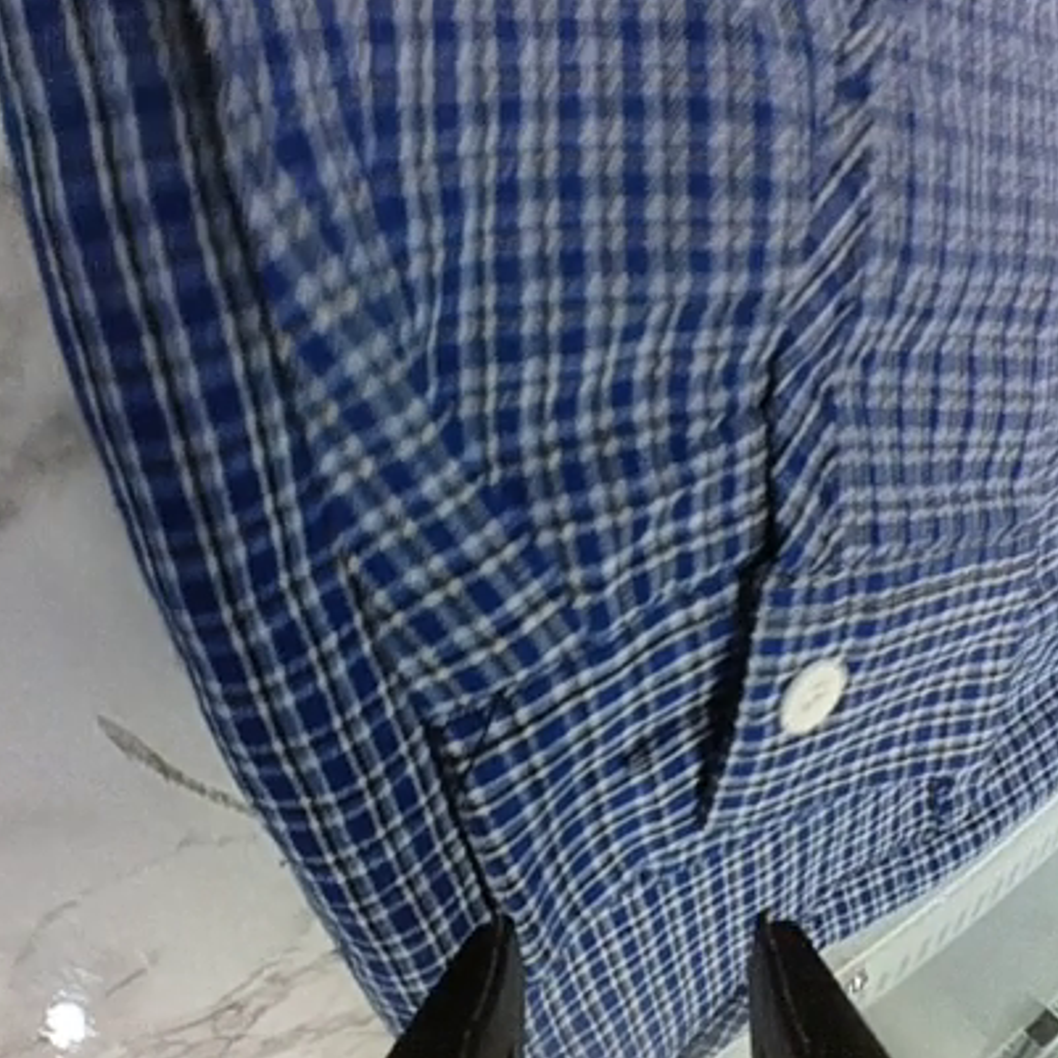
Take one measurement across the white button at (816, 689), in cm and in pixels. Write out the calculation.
Real span ≈ 1.3 cm
Opposite edges: (782, 725), (841, 665)
Span in the image = √((841 − 782)² + (725 − 665)²) = 84 px
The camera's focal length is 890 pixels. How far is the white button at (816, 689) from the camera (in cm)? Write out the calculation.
Distance = focal length × real span / span in the image = 890 × 1.3 / 84 = 13.8 cm
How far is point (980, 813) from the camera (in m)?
0.212
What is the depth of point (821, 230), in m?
0.105
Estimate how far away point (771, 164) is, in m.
0.098
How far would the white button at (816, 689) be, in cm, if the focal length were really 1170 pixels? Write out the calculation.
Distance = focal length × real span / span in the image = 1170 × 1.3 / 84 = 18.1 cm
